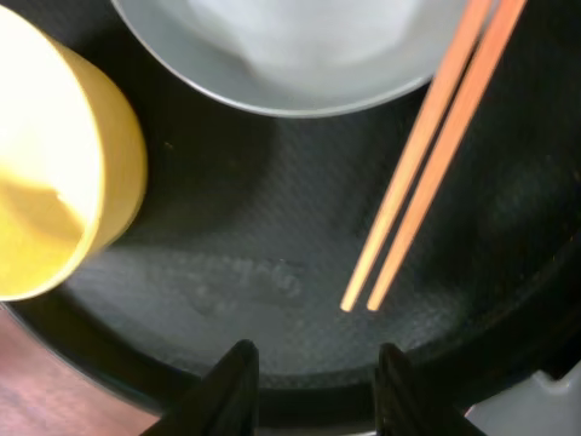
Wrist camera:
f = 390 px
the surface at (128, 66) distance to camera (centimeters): 19.3
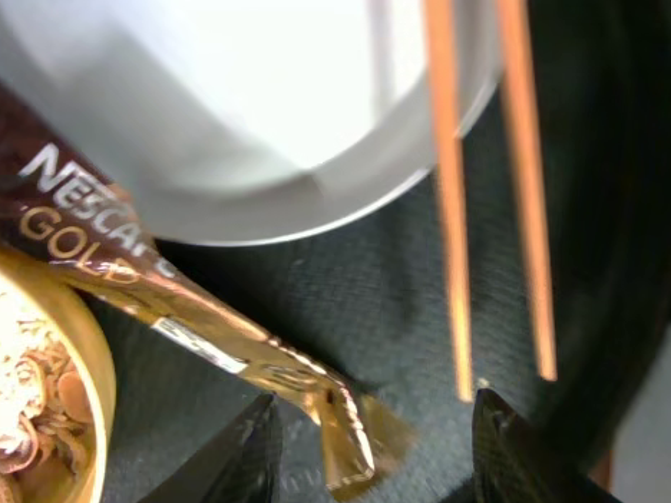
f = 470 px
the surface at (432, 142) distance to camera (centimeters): 15.4
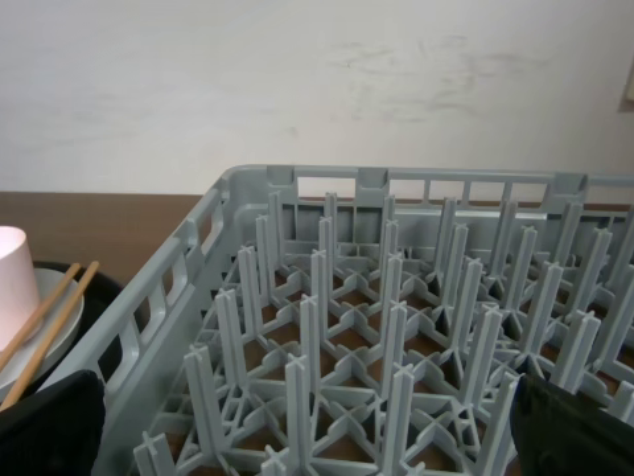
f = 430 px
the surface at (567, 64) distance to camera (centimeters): 52.3
